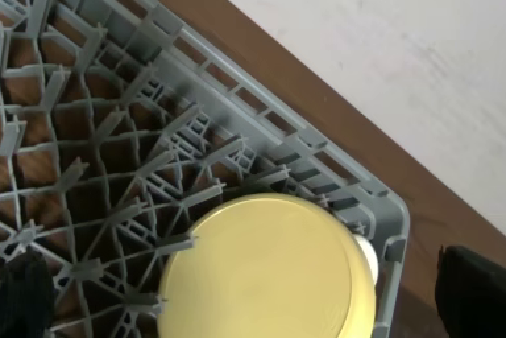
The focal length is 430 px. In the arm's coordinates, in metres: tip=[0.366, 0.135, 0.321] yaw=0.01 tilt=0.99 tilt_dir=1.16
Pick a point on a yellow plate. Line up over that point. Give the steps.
Yellow plate: pixel (269, 295)
Going straight down, the gripper lands at: (28, 294)
Gap right in the image ≈ 0.158 m
Gap up in the image ≈ 0.001 m
Image right, in the arm's axes = (cos(yaw), sin(yaw)) = (cos(0.01), sin(0.01)) = (1.000, 0.010)
Image up, in the arm's axes = (-sin(yaw), cos(yaw)) = (-0.010, 1.000)
Move = gap right × image right + gap up × image up = 0.158 × (1.000, 0.010) + 0.001 × (-0.010, 1.000) = (0.158, 0.003) m
Target = tip + move = (0.366, 0.135) + (0.158, 0.003) = (0.524, 0.138) m
Length of the move = √(0.158² + 0.003²) = 0.158 m
Lined up already (within 0.02 m)? 0.158 ≥ 0.02, so no
